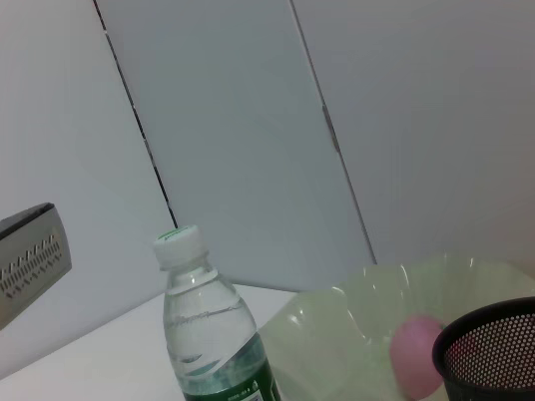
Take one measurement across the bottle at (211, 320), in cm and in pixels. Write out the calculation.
Actual size ≈ 5.6 cm
Endpoints: (166, 335), (248, 308)
Size in pixels = √((248 − 166)² + (335 − 308)²) = 86 px
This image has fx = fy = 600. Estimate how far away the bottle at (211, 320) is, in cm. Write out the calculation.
Distance = focal length × actual size / size in pixels = 600 × 5.6 / 86 = 39.1 cm
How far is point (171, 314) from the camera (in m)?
0.390
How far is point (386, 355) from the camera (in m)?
0.492
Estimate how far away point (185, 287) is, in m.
0.384
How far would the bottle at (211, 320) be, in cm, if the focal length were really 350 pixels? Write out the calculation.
Distance = focal length × actual size / size in pixels = 350 × 5.6 / 86 = 22.8 cm
